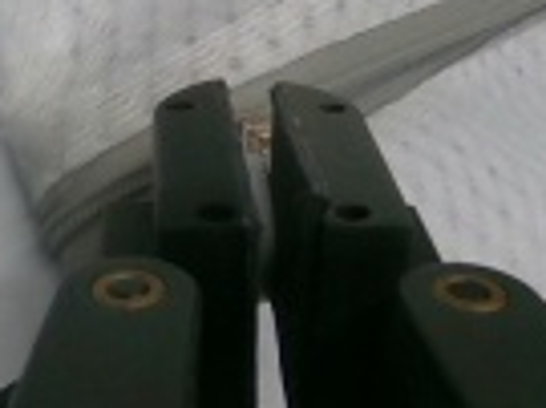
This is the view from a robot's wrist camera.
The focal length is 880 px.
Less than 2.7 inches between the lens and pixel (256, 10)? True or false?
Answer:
False.
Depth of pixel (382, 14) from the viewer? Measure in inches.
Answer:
6.8 inches.
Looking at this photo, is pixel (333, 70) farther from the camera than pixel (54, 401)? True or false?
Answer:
True.
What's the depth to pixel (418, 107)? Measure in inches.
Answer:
6.9 inches.
